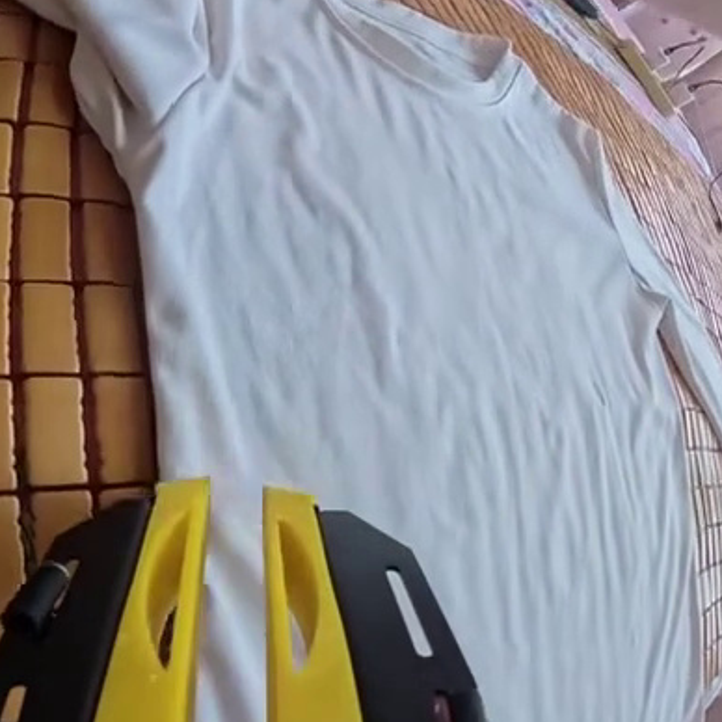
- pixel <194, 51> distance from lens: 24.6 centimeters
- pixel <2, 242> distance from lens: 17.9 centimeters
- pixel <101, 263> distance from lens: 20.3 centimeters
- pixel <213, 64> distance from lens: 27.8 centimeters
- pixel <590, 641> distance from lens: 32.1 centimeters
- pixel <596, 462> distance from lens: 37.9 centimeters
